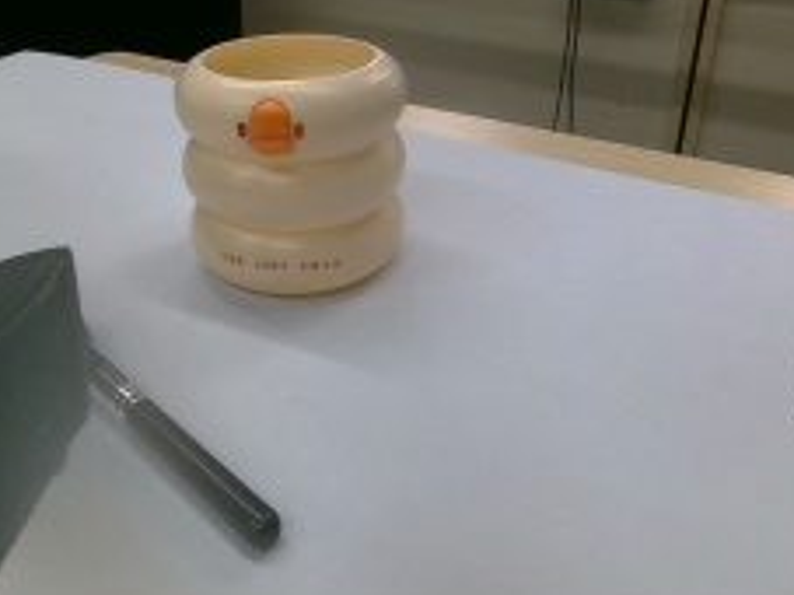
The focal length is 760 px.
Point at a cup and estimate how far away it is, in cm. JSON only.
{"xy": [292, 162], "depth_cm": 30.6}
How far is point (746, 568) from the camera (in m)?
0.217
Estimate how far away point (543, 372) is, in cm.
29.8
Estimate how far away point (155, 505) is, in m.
0.238
